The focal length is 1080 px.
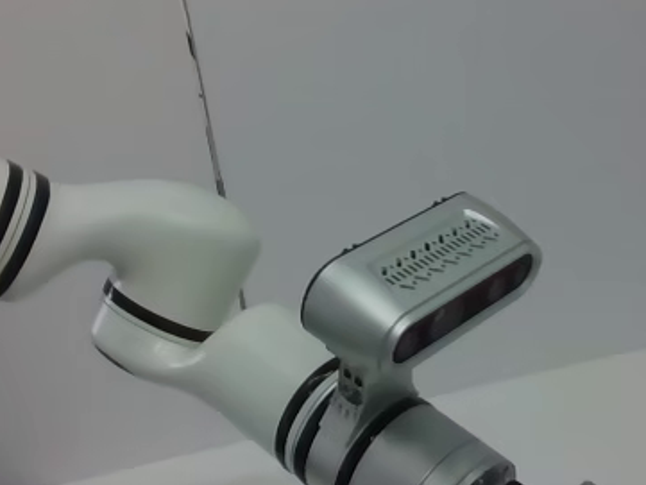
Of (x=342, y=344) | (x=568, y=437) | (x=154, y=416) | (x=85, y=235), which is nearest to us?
(x=342, y=344)

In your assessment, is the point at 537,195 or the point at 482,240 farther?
the point at 537,195

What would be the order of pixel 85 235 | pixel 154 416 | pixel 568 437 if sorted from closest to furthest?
pixel 85 235 → pixel 568 437 → pixel 154 416

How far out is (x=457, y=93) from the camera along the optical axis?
0.824m

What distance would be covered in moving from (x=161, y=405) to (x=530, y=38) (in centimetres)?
39.5

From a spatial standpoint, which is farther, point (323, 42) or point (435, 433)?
point (323, 42)

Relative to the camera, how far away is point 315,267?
830 mm

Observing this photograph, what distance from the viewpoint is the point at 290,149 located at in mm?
805

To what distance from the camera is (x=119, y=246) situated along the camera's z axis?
502mm

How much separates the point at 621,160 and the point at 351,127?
228 mm

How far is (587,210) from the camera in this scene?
0.868m

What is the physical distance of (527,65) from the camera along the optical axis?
0.832 metres

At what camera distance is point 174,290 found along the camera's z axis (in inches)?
19.85

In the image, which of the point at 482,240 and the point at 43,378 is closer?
the point at 482,240

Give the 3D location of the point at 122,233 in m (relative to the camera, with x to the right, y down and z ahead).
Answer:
(-0.090, -0.004, 0.500)

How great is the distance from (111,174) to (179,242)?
11.59 inches

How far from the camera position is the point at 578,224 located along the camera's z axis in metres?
0.869

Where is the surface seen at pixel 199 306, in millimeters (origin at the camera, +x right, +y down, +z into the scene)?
(-57, 30, 509)

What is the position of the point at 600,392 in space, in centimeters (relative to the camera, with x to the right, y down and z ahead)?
(21.3, 11.6, 81.8)

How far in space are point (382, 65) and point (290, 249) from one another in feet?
0.505

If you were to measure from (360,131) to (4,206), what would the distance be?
0.377m

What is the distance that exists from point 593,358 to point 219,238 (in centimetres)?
48.6

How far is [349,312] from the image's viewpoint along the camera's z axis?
40.2 centimetres
